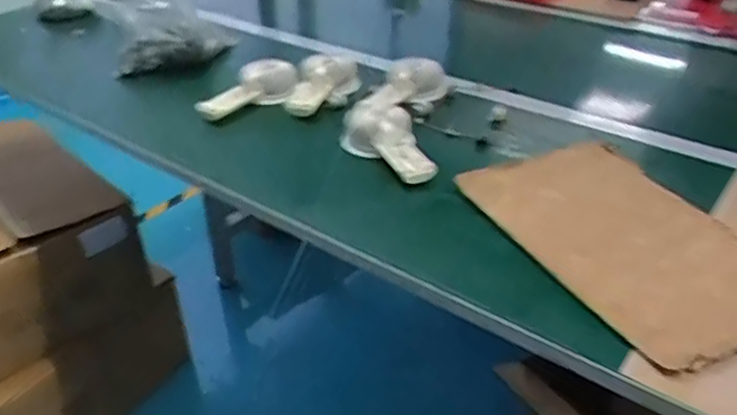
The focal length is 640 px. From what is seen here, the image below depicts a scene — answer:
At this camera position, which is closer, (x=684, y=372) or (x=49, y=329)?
(x=684, y=372)

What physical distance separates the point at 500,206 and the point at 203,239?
4.024ft

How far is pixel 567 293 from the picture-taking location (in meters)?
0.589

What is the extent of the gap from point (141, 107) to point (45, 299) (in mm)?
446

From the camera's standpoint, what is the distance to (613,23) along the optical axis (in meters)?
1.304

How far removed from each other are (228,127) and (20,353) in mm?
618

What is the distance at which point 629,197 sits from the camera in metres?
0.693

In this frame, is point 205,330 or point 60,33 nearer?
point 60,33

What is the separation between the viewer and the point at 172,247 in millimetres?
1815

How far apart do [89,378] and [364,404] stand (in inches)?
22.47

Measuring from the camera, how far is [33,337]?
1.161 metres

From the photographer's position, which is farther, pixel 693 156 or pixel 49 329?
pixel 49 329

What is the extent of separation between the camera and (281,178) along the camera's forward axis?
855 mm

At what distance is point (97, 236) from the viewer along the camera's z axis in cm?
122.5

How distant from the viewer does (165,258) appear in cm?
182.6

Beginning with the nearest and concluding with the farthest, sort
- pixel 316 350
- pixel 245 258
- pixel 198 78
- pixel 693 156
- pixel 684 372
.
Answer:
pixel 684 372
pixel 693 156
pixel 198 78
pixel 316 350
pixel 245 258

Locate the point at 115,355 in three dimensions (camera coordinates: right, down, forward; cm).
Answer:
(-53.2, 31.1, 134.3)

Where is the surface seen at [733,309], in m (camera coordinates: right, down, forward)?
(0.319, 0.089, 0.559)

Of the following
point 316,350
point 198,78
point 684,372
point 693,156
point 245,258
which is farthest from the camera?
point 245,258

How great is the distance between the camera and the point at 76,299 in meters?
1.252

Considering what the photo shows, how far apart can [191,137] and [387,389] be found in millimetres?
584

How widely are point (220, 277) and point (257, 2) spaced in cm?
80.2

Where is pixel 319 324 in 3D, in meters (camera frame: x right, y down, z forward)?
(-0.098, 0.234, 1.281)
